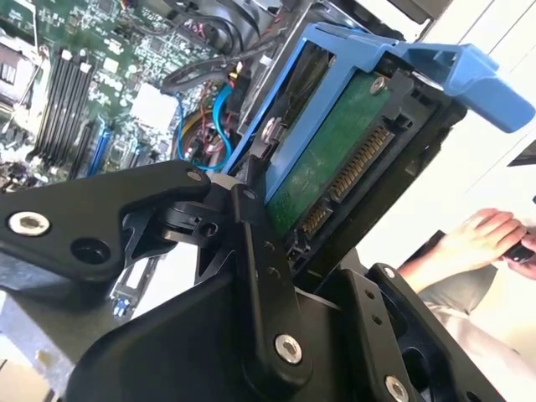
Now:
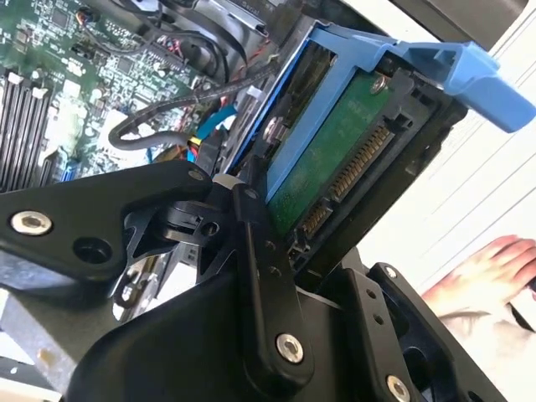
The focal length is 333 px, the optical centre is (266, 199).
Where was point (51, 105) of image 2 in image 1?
[92, 80]
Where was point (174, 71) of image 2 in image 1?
[197, 50]
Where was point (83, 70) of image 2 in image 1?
[121, 49]
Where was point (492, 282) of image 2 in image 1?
[478, 250]
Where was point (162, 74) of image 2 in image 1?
[187, 52]
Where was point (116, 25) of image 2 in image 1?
[151, 11]
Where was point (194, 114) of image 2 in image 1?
[213, 86]
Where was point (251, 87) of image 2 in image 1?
[263, 56]
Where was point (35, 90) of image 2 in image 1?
[83, 64]
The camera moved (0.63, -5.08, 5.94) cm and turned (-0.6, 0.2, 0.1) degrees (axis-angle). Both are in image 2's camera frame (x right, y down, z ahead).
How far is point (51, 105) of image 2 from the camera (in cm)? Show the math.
Same point in image 1: (92, 80)
Lens distortion: small
With the camera's turn undone = (92, 80) rotated by (0.6, -0.2, -0.1) degrees = (90, 76)
Parallax in x = 90 − 51 = 39 px
Pixels from centre = 90 − 266 = -176 px
Depth = (focal length × move right − pixels from centre × move ahead) / parallax = (333 × 0.63 − (-176) × 5.94) / 39 = (209.79 − (-1045.44)) / 39 = 1255.23 / 39 = 32.2 cm
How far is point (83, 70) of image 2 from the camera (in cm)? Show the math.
Same point in image 1: (121, 49)
Lens distortion: small
With the camera's turn undone = (121, 49) rotated by (0.6, -0.2, -0.1) degrees = (119, 45)
Parallax in x = 119 − 83 = 36 px
Pixels from centre = 119 − 266 = -147 px
Depth = (focal length × move right − pixels from centre × move ahead) / parallax = (333 × 0.63 − (-147) × 5.94) / 36 = (209.79 − (-873.18)) / 36 = 1082.97 / 36 = 30.1 cm
